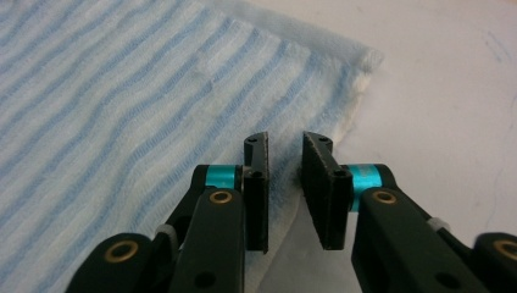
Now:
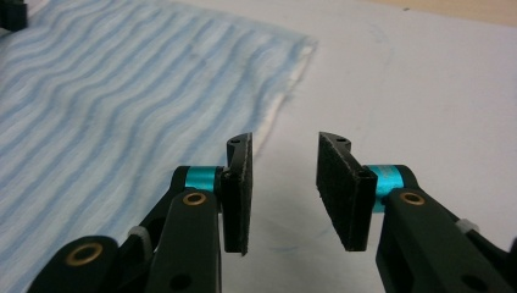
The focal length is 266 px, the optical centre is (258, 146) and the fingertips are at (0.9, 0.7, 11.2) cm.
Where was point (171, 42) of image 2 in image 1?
[170, 47]
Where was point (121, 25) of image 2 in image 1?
[108, 12]
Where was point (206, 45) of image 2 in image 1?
[217, 60]
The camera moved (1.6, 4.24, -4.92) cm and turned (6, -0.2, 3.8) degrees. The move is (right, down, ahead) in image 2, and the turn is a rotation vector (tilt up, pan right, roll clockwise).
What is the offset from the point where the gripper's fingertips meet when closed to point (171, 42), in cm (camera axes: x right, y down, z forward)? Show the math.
Match in image 1: (170, 47)
Lens distortion: small
With the camera's turn undone = (170, 47) rotated by (-6, 0.2, -3.8) degrees = (169, 83)
Shift in y = 83 − 42 = 41 px
Pixels from centre = 83 − 146 = -63 px
Depth = (focal length × move down − pixels from centre × move ahead) / shift = (266 × 4.24 − (-63) × (-4.92)) / 41 = (1127.84 − 309.96) / 41 = 817.88 / 41 = 19.9 cm
Right of the camera = (x − centre x) × depth / focal length = (171 − 258) × 19.9 / 266 = -6.5 cm
Down from the camera = (y − centre y) × depth / focal length = (42 − 146) × 19.9 / 266 = -7.8 cm
From the fingertips = (right, down, depth) − fingertips = (-6.5, -7.8, 19.9) − (0.9, 0.7, 11.2) = (-7.4, -8.5, 8.7) cm
Would closing now pinch that exact spot? no
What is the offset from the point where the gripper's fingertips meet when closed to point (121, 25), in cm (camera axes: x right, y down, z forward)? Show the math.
Match in image 1: (108, 12)
Lens distortion: small
With the camera's turn undone = (108, 12) rotated by (-6, 0.2, -3.8) degrees = (108, 55)
Shift in y = 55 − 25 = 30 px
Pixels from centre = 55 − 146 = -91 px
Depth = (focal length × move down − pixels from centre × move ahead) / shift = (266 × 4.24 − (-91) × (-4.92)) / 30 = (1127.84 − 447.72) / 30 = 680.12 / 30 = 22.7 cm
Right of the camera = (x − centre x) × depth / focal length = (121 − 258) × 22.7 / 266 = -11.7 cm
Down from the camera = (y − centre y) × depth / focal length = (25 − 146) × 22.7 / 266 = -10.3 cm
From the fingertips = (right, down, depth) − fingertips = (-11.7, -10.3, 22.7) − (0.9, 0.7, 11.2) = (-12.6, -11.0, 11.5) cm
Would closing now pinch that exact spot? no
